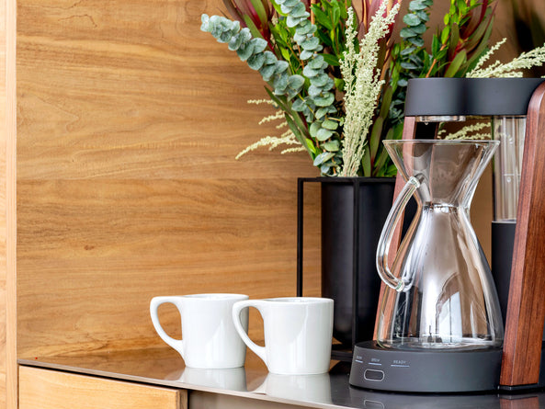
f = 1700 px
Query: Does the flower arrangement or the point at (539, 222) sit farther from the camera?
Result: flower arrangement
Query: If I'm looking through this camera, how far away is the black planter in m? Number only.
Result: 2.17
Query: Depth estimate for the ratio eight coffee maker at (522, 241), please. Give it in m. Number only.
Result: 1.86
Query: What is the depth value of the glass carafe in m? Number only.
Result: 1.91
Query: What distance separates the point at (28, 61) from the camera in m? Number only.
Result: 2.15
